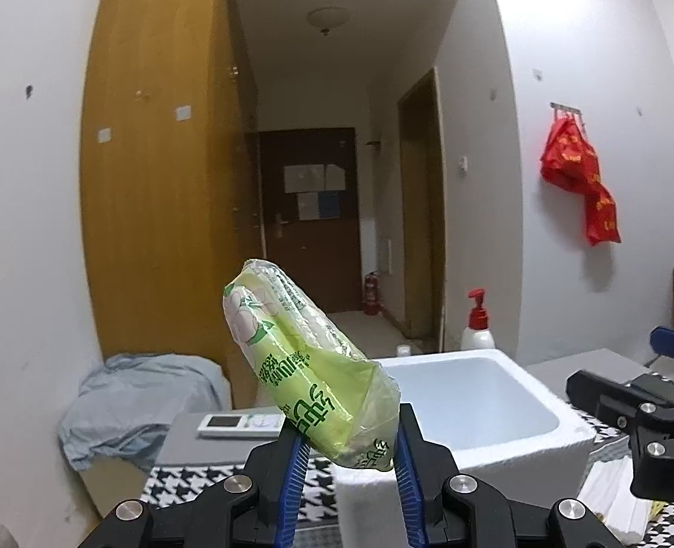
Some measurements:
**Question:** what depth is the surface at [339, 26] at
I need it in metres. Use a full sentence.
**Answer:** The camera is separated from the surface at [339, 26] by 2.24 m.

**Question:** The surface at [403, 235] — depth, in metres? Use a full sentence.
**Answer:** The estimated depth of the surface at [403, 235] from the camera is 2.85 m.

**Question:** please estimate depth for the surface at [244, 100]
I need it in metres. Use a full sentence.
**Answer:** The surface at [244, 100] sits 2.37 m from the camera.

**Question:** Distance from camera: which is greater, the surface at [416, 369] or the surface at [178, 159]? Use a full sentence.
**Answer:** Of the two, the surface at [416, 369] and the surface at [178, 159], the farther is the surface at [178, 159].

